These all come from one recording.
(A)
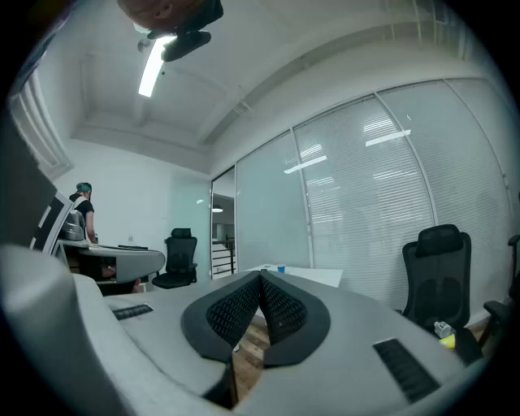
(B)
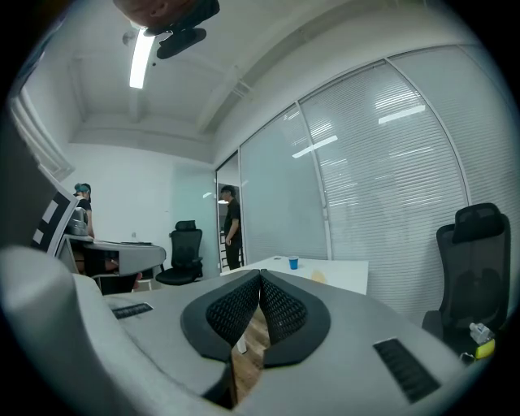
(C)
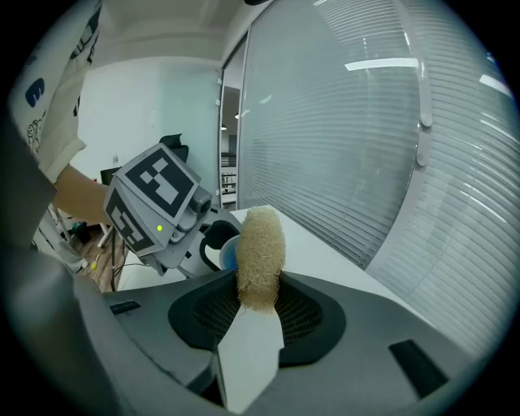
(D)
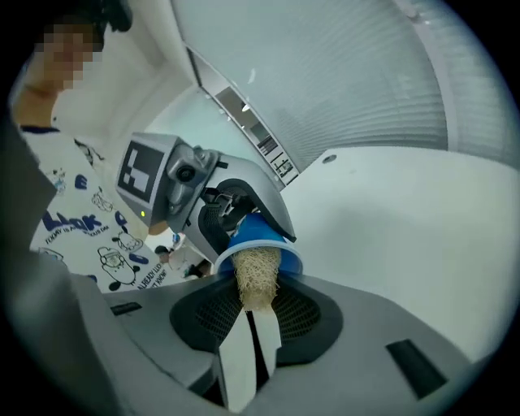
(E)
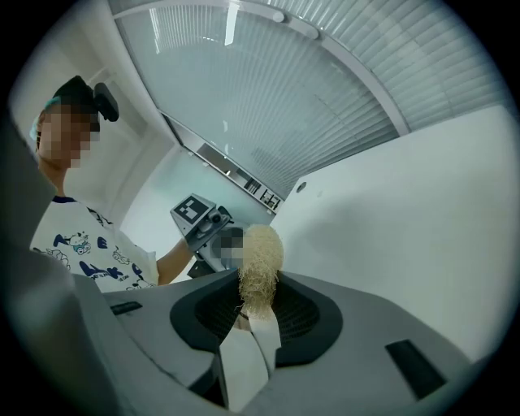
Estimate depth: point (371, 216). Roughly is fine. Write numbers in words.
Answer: eighteen centimetres
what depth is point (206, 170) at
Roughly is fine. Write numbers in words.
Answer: one hundred eighty centimetres
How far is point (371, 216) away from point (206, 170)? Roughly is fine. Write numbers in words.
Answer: two hundred two centimetres
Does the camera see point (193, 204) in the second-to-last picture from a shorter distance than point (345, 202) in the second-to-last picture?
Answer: yes
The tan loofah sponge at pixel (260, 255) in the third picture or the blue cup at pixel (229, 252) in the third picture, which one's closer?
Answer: the tan loofah sponge
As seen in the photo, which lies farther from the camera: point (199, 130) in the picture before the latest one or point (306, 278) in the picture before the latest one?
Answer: point (199, 130) in the picture before the latest one
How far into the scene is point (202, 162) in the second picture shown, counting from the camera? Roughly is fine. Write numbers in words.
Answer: two hundred seventeen centimetres
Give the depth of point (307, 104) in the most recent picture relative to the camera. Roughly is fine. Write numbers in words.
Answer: thirty-two centimetres
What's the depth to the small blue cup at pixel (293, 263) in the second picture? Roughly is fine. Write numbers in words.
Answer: sixty-nine centimetres
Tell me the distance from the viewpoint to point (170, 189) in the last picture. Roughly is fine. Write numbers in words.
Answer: one hundred sixty-six centimetres
